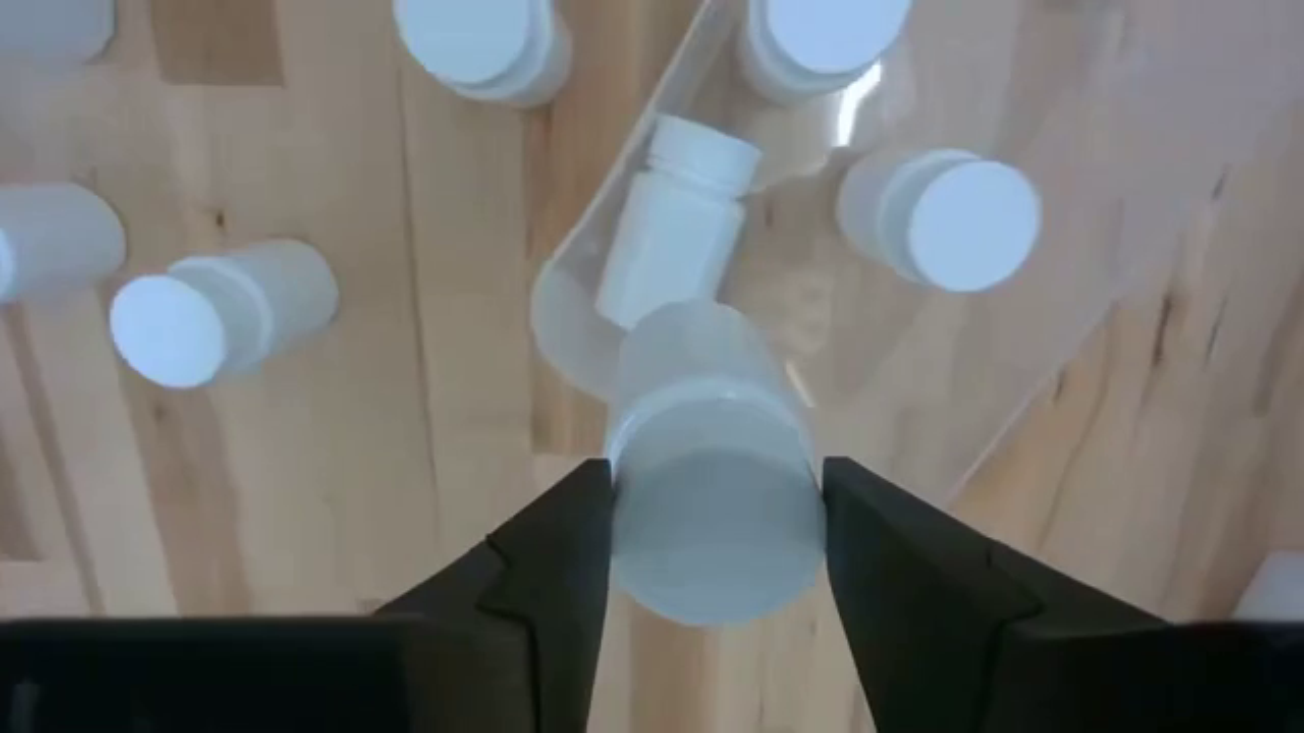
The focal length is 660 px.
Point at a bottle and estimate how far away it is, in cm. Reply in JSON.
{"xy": [681, 216], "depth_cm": 21.1}
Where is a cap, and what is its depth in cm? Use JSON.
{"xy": [166, 318], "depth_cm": 19.8}
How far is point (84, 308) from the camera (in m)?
0.270
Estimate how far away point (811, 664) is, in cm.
32.0
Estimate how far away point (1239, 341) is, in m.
0.262
